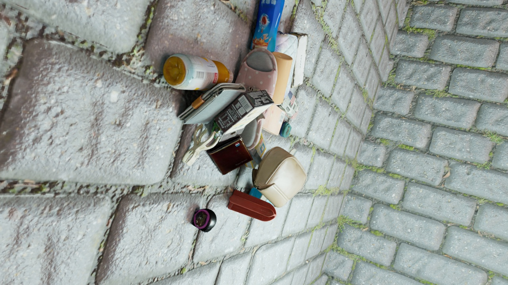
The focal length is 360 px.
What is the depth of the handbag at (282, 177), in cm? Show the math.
Edges: (261, 158), (297, 193)
True size parallel to the image plane ~ 14.8 cm
Apparent size = sqrt((297 - 261)**2 + (193 - 158)**2) = 50 px
Distance from the camera = focal length * true size / apparent size = 360 * 14.8 / 50 = 106.6 cm
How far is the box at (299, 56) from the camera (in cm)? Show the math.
Edges: (298, 32), (300, 85)
True size parallel to the image plane ~ 16.9 cm
Apparent size = sqrt((300 - 298)**2 + (85 - 32)**2) = 53 px
Distance from the camera = focal length * true size / apparent size = 360 * 16.9 / 53 = 114.8 cm
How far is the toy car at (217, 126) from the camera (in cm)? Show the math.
Edges: (221, 110), (222, 140)
True size parallel to the image plane ~ 7.4 cm
Apparent size = sqrt((222 - 221)**2 + (140 - 110)**2) = 30 px
Distance from the camera = focal length * true size / apparent size = 360 * 7.4 / 30 = 88.8 cm
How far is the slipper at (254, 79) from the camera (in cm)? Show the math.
Edges: (273, 54), (244, 144)
True size parallel to the image plane ~ 24.3 cm
Apparent size = sqrt((273 - 244)**2 + (144 - 54)**2) = 95 px
Distance from the camera = focal length * true size / apparent size = 360 * 24.3 / 95 = 92.1 cm
